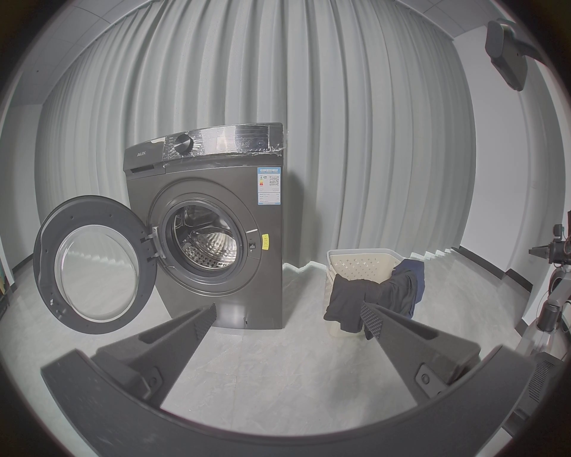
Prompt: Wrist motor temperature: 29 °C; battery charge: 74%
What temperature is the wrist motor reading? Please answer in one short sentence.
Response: The wrist motor temperature is 29 °C.

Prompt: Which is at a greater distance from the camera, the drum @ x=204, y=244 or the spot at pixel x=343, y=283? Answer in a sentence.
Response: That would be the drum @ x=204, y=244.

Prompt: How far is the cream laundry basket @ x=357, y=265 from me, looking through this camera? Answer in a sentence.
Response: It's 74.8cm away.

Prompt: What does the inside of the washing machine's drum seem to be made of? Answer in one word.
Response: Metal

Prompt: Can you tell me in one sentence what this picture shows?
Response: A robot gripper faces a dark grey front-loading washing machine with its door open, next to a light basket with dark clothes hanging over its edge, in front of a pale curtain.

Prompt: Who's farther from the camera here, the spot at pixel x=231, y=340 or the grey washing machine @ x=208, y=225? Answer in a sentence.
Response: My answer is the grey washing machine @ x=208, y=225.

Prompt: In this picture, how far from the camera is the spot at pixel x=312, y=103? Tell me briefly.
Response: Roughly 79.2cm from the viewpoint.

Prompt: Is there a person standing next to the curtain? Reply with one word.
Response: No

